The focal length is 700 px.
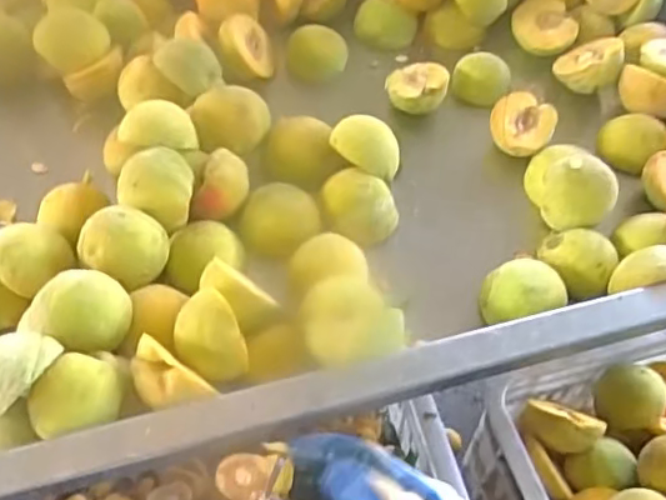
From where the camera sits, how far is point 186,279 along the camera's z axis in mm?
498

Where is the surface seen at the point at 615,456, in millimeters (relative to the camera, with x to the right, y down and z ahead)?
(241, 177, 593)

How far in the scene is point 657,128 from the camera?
576mm

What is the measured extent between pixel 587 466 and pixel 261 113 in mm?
393

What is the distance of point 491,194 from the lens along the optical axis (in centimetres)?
59.4

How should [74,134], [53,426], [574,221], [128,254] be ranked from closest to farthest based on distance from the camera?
[53,426]
[128,254]
[574,221]
[74,134]

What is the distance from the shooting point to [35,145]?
604 millimetres

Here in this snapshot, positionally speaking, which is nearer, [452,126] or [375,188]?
[375,188]

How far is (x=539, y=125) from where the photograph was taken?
0.575 m

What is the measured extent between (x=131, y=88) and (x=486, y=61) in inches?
12.16

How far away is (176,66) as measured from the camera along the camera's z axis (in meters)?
0.563

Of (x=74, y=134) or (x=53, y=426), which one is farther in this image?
(x=74, y=134)

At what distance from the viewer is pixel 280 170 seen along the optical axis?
1.834 feet

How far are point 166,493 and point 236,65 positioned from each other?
1.224 ft

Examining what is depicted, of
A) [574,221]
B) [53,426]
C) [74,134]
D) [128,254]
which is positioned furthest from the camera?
[74,134]

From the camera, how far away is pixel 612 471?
586 millimetres

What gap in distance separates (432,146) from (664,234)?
0.207m

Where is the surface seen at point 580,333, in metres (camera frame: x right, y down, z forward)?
(0.157, 0.053, 0.441)

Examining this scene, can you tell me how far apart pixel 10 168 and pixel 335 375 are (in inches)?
13.79

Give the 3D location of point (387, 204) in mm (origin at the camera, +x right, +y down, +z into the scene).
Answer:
(42, -34, 531)

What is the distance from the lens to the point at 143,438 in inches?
15.67

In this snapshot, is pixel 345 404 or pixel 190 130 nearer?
pixel 345 404

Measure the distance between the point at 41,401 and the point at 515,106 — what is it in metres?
0.419
